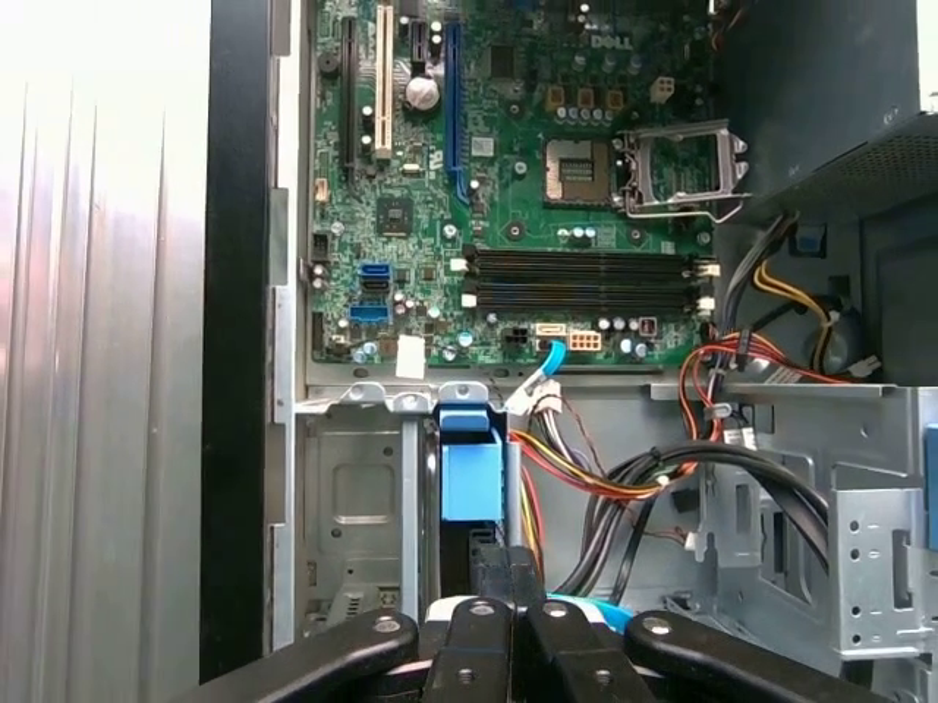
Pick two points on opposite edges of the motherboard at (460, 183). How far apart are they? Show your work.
Actual span ≈ 24.6 cm
Endpoints: (311, 183), (735, 183)
Span in pixels = 735 − 311 = 424 px
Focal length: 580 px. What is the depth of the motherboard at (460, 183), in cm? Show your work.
Depth = focal length × actual span / span in pixels = 580 × 24.6 / 424 = 33.7 cm
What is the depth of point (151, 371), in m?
0.343
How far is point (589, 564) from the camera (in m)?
0.291
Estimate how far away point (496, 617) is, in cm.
11.4
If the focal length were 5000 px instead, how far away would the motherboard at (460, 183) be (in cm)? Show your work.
Depth = focal length × actual span / span in pixels = 5000 × 24.6 / 424 = 290.1 cm
